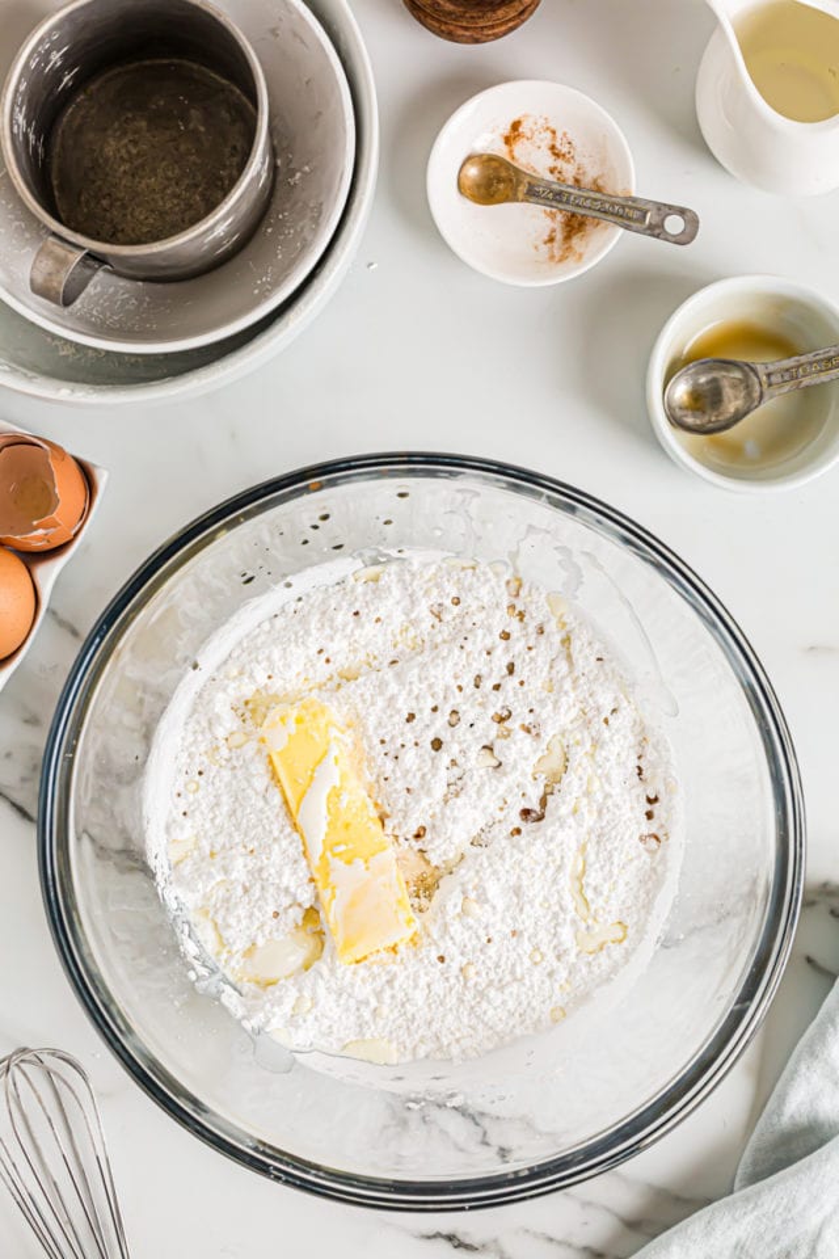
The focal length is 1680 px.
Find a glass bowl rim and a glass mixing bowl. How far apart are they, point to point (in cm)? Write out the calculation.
Glass bowl rim: at (631, 1123), depth ≈ 60.5 cm
Glass mixing bowl: at (532, 1079), depth ≈ 61.3 cm
Offset in the image plane ≈ 3.7 cm
Depth offset = 61.3 − 60.5 = 0.8 cm
Total distance = √(offset in the image plane² + depth offset²) = √(3.7² + 0.8²) = 3.8 cm
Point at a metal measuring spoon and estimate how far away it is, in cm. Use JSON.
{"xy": [570, 198], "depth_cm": 59.8}
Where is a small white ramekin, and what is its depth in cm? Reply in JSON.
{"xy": [521, 223], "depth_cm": 62.1}
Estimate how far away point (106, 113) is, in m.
0.59
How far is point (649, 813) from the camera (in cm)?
61.6
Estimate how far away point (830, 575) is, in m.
0.63
